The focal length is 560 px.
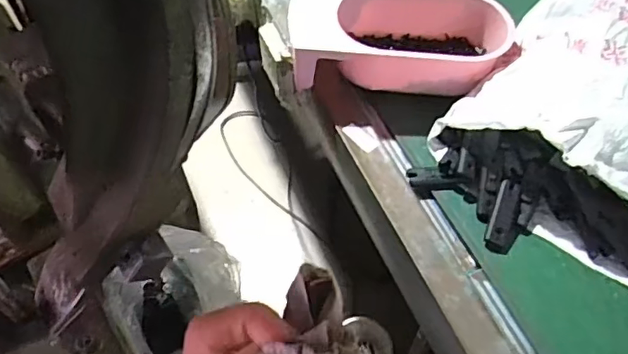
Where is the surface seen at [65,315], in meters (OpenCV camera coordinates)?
(-0.153, 0.086, 0.344)

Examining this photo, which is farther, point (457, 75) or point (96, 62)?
point (457, 75)

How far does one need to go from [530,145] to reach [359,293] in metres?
0.968

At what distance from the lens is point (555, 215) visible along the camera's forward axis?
69.7cm

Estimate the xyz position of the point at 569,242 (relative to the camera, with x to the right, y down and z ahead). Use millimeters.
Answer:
(306, 79, 678)

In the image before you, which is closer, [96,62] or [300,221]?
[96,62]

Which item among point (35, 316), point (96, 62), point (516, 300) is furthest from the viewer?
point (516, 300)

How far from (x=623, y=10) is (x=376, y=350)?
0.980 meters

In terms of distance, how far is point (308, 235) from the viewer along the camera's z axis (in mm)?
1696

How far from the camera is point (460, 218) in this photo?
695 mm

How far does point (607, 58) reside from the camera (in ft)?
2.327

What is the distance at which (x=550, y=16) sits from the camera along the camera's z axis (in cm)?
77.4

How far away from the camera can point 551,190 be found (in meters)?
0.695

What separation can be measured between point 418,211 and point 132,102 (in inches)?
19.39

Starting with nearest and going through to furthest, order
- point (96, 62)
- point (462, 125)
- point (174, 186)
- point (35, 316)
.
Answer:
point (96, 62), point (174, 186), point (35, 316), point (462, 125)

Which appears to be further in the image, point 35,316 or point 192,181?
point 192,181

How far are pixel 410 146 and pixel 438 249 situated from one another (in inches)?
6.32

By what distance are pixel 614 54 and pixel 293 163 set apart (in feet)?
3.686

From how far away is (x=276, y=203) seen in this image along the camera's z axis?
1.753m

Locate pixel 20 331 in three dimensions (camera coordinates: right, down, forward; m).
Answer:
(-0.181, 0.096, 0.343)

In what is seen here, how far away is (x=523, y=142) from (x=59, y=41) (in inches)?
24.57

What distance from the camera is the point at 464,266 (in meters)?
0.662

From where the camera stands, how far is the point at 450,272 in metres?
0.642
